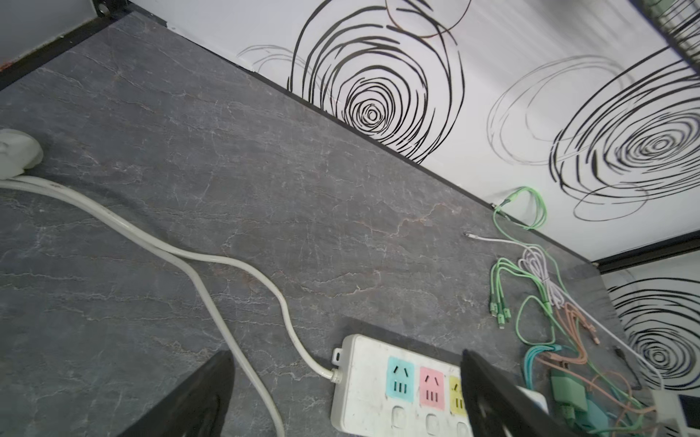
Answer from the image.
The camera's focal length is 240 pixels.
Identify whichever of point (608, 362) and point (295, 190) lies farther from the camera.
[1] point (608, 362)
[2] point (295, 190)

1

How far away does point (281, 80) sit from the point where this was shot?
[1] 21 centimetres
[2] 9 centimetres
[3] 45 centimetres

3

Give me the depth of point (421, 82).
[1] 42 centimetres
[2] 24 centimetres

1

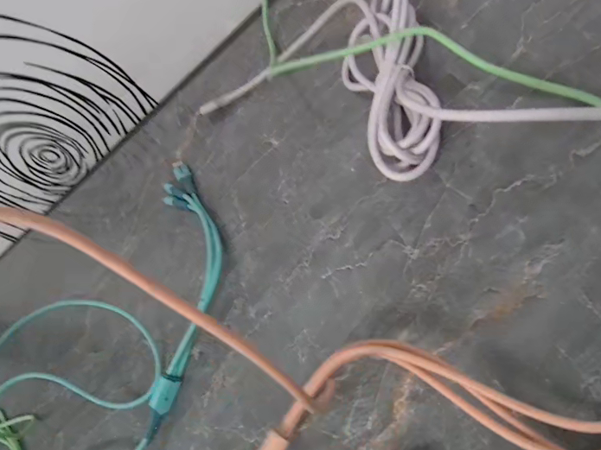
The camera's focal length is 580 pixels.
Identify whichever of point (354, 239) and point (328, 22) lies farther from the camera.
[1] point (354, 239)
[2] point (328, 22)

2

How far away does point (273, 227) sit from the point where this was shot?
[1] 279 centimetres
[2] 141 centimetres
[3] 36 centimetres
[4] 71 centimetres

3

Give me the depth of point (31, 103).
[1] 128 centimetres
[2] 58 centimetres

2

